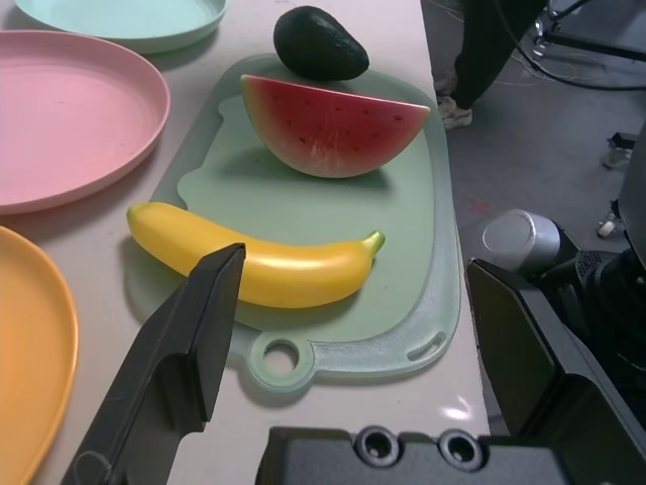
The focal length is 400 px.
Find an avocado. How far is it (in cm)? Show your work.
Position in the image: (313, 44)
Opposite edges: (294, 72), (341, 25)
Apparent size = √((341 − 294)² + (72 − 25)²) = 66 px
Real size ≈ 6.0 cm
Depth = focal length × real size ÷ apparent size = 400 × 6.0 ÷ 66 = 36.4 cm
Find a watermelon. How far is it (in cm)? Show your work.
Position in the image: (328, 133)
Opposite edges: (251, 119), (404, 147)
Apparent size = √((404 − 251)² + (147 − 119)²) = 156 px
Real size ≈ 11.0 cm
Depth = focal length × real size ÷ apparent size = 400 × 11.0 ÷ 156 = 28.2 cm
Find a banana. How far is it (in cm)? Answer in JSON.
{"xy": [284, 277], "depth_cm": 21.4}
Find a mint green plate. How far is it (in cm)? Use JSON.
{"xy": [394, 327], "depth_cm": 24.2}
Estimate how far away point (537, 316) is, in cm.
9.0
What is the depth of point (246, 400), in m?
0.209
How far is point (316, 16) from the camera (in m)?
0.358
